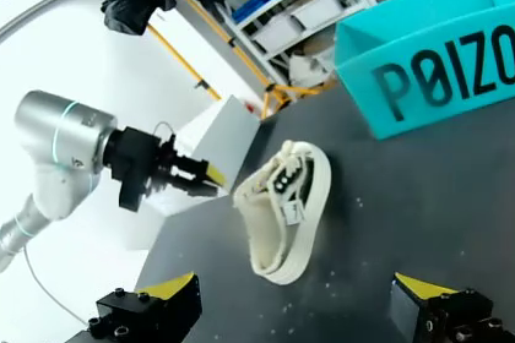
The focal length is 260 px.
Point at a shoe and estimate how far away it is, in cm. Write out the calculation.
Location: (280, 201)
Endpoints: (233, 196), (319, 221)
Size in the image = √((319 - 233)² + (221 - 196)²) = 90 px
Real size ≈ 14.0 cm
Depth = focal length · real size / size in the image = 260 · 14.0 / 90 = 40.4 cm
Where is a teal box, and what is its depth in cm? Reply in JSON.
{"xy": [460, 44], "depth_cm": 26.3}
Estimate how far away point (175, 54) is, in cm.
140.0
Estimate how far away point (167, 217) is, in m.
0.83
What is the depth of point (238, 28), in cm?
208.7
